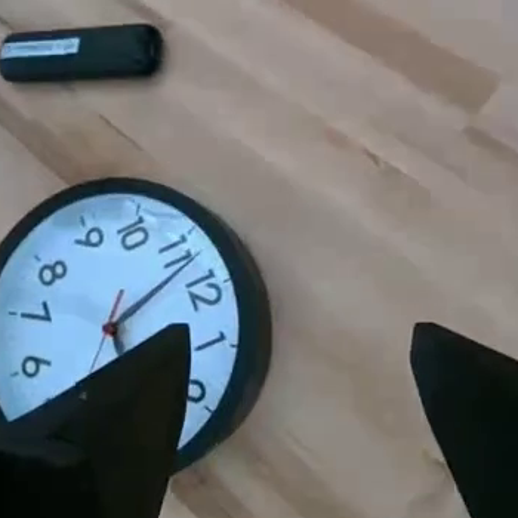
Question: lateral/vertical alignment correction for the black remote
Round it.
Answer: 5 inches left, then 3 inches up

Question: Lateral offset, tool tip to the clock? Round it.
Answer: 4 inches left

Question: what is distance of the black remote to the camera
Round it.
Answer: 14 inches

Question: What is the depth gap between the gripper fingertips and the clock, along the approach direction only? Round it.
Answer: 8 inches

